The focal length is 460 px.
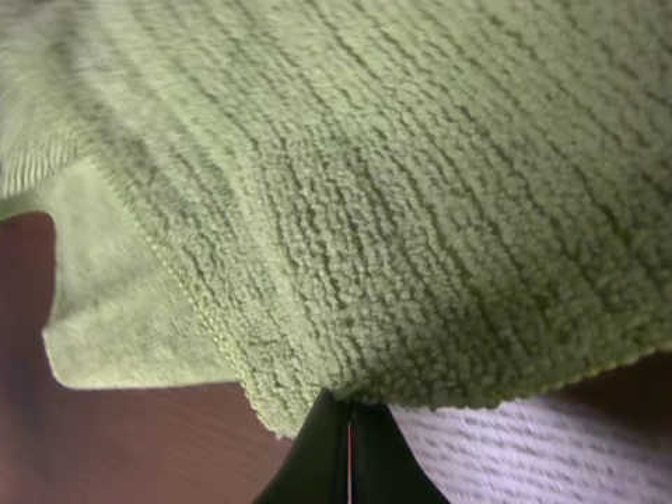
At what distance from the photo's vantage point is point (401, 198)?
10.1 centimetres

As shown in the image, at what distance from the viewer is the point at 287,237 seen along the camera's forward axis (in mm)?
115

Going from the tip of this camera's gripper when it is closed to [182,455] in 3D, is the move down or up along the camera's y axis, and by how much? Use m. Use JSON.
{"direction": "down", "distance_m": 0.049}

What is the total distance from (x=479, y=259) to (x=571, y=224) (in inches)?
0.73

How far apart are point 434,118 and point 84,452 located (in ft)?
0.827

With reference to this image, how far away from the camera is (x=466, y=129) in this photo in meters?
0.095

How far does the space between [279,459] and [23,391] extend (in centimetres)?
22.3

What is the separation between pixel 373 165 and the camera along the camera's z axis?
0.347 ft

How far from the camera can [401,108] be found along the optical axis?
0.338 feet

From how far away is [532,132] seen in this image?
0.089 meters

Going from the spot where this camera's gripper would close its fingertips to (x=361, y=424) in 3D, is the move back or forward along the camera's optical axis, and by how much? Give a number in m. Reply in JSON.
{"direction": "back", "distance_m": 0.021}

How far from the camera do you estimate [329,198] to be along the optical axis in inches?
4.31

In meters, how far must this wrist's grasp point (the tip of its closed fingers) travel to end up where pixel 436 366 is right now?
0.023

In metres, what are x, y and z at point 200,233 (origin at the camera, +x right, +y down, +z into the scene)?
(-0.039, -0.006, 0.134)

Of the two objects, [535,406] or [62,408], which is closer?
[535,406]

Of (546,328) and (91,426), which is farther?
(91,426)

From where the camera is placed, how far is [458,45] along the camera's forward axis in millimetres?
97

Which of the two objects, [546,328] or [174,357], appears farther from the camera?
[174,357]

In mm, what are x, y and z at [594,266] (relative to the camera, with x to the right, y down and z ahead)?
(48, 3, 84)

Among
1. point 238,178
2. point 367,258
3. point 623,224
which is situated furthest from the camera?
point 238,178

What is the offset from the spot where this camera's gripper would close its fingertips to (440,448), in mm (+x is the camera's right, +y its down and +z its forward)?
(25, 15, 18)

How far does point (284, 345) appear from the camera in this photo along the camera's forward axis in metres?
0.119

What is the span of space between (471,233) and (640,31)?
0.046 meters

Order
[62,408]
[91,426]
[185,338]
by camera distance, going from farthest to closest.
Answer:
1. [62,408]
2. [91,426]
3. [185,338]

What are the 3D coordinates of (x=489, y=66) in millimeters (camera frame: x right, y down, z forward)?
(32, -39, 93)

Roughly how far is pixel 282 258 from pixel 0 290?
26.0 centimetres

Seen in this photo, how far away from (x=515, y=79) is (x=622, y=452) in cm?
7.7
